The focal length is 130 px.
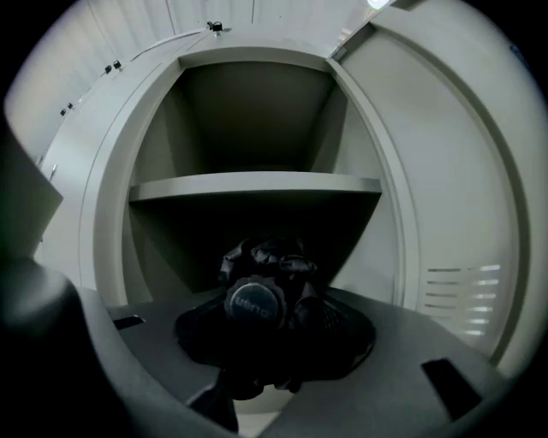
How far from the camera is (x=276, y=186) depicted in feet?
0.40

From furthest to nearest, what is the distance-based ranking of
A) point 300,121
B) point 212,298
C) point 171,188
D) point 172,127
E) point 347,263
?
point 300,121
point 347,263
point 172,127
point 171,188
point 212,298

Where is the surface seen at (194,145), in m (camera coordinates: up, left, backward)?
(0.178, 0.193, -0.260)

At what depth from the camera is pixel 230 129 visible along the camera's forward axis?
30.3cm

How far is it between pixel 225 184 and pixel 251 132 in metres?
0.29

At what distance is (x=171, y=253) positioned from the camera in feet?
0.58

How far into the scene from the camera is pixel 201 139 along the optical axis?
29.7cm

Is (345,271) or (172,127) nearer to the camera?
(172,127)

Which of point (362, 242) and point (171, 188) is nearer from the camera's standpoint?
point (171, 188)

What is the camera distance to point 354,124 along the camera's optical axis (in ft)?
0.53

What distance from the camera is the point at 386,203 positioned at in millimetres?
131

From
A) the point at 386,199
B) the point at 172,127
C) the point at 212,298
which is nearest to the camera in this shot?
the point at 212,298

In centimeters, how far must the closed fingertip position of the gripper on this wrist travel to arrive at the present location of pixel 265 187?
8.3

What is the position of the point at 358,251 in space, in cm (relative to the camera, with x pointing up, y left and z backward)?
(-5.5, -14.0, -19.0)

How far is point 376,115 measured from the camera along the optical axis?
0.10m

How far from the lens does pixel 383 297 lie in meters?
0.13

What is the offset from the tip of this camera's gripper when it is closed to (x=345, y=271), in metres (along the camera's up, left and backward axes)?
(-0.051, -0.145, -0.116)

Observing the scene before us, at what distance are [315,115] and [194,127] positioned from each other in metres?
0.30

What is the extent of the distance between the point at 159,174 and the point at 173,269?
0.505 ft

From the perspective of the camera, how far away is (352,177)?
0.14 metres

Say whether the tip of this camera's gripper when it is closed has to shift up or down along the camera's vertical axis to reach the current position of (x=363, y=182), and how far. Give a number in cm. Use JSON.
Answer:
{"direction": "up", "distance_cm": 9.6}

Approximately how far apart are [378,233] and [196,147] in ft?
1.36

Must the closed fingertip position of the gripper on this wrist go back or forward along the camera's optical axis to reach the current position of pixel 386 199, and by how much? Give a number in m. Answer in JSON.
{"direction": "forward", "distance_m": 0.024}

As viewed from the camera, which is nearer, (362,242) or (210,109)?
(362,242)

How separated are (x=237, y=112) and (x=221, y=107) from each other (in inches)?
1.56

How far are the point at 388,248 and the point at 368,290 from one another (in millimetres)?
80

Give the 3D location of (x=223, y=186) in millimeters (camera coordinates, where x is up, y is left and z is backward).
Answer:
(30, 47, -115)
